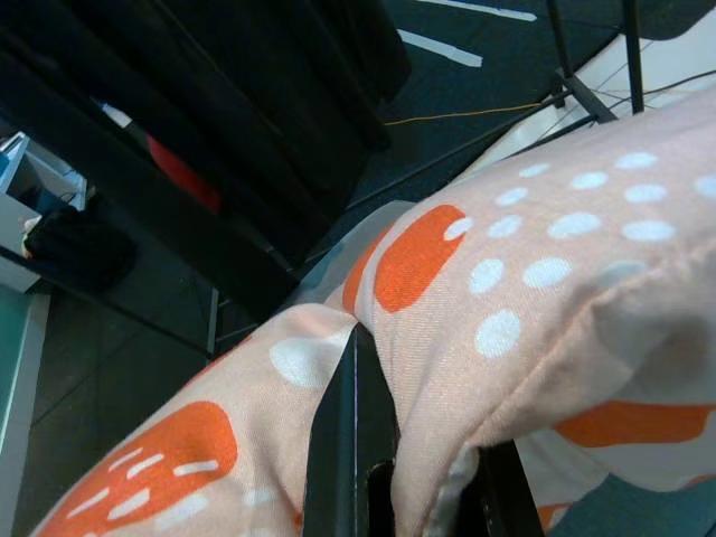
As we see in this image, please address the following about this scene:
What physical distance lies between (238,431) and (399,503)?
0.051 meters

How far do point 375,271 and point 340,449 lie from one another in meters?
0.036

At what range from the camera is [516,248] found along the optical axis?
0.067 metres

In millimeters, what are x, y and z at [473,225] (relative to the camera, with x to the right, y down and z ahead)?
(20, -6, 79)

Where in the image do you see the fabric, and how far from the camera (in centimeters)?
(537,280), 6.1 centimeters

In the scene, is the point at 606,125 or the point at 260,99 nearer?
the point at 606,125

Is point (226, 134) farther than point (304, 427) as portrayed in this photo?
Yes

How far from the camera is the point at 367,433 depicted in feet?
0.219

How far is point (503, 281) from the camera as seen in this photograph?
0.064 metres

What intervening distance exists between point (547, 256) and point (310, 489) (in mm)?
47

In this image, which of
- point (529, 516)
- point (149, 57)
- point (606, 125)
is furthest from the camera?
point (149, 57)

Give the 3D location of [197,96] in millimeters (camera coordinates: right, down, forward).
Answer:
(-200, -207, 563)

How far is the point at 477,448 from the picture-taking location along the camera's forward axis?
5.9 centimetres

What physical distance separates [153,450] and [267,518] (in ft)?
0.121

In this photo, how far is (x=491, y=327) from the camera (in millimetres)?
61

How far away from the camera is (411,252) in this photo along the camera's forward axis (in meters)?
0.086

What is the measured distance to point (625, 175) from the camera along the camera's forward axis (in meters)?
0.071

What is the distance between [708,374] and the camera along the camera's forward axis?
71mm
